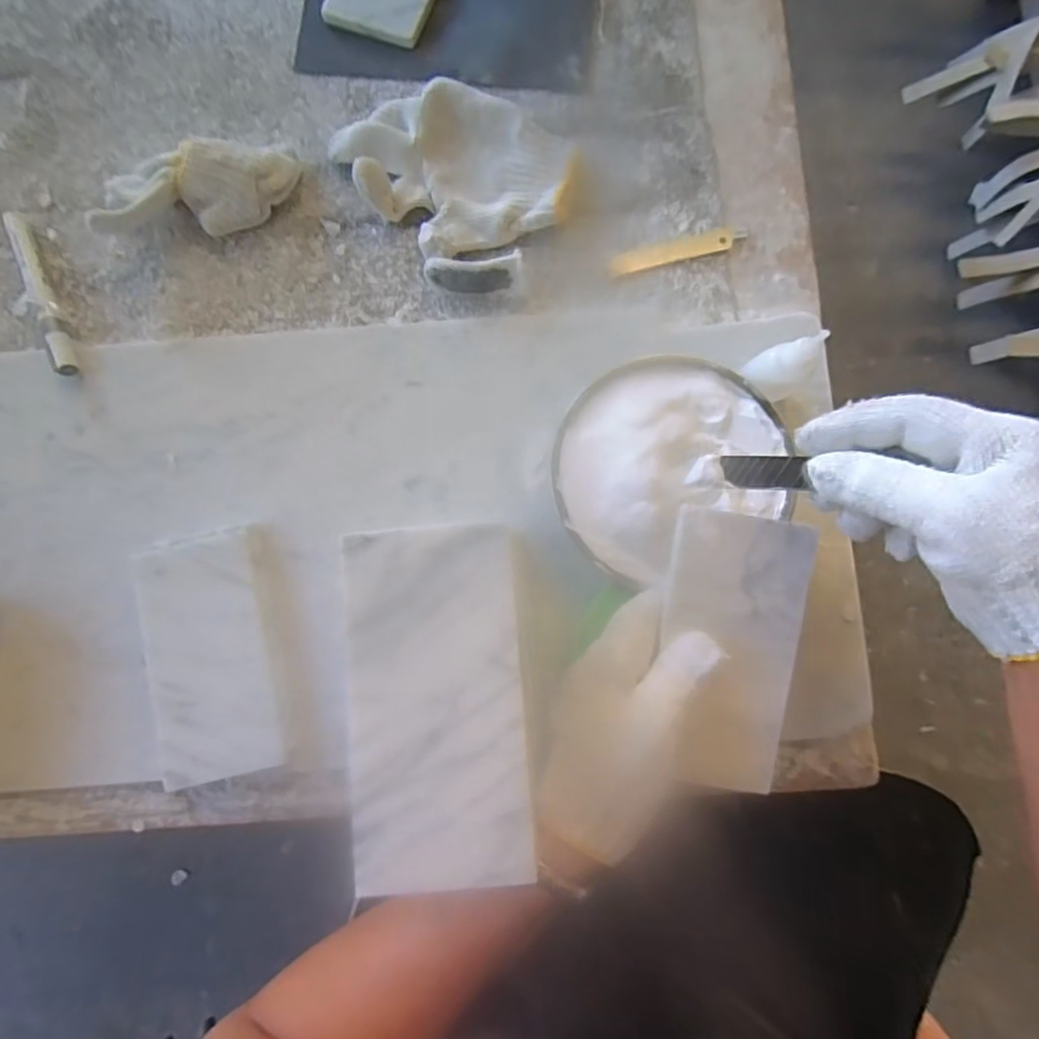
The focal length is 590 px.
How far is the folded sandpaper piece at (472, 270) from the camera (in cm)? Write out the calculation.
Opposite edges: (425, 277), (521, 267)
Physical size ≈ 6.9 cm
Size in pixels = √((521 − 425)² + (277 − 267)²) = 97 px
Depth = focal length × physical size ÷ size in pixels = 590 × 6.9 ÷ 97 = 42.0 cm
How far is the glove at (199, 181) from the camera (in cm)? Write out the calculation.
Opposite edges: (107, 181), (292, 192)
Physical size ≈ 13.3 cm
Size in pixels = √((292 − 107)² + (192 − 181)²) = 185 px
Depth = focal length × physical size ÷ size in pixels = 590 × 13.3 ÷ 185 = 42.4 cm
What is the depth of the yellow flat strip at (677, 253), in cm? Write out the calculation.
Opposite edges: (608, 267), (746, 233)
Physical size ≈ 10.6 cm
Size in pixels = √((746 − 608)² + (267 − 233)²) = 142 px
Depth = focal length × physical size ÷ size in pixels = 590 × 10.6 ÷ 142 = 44.0 cm
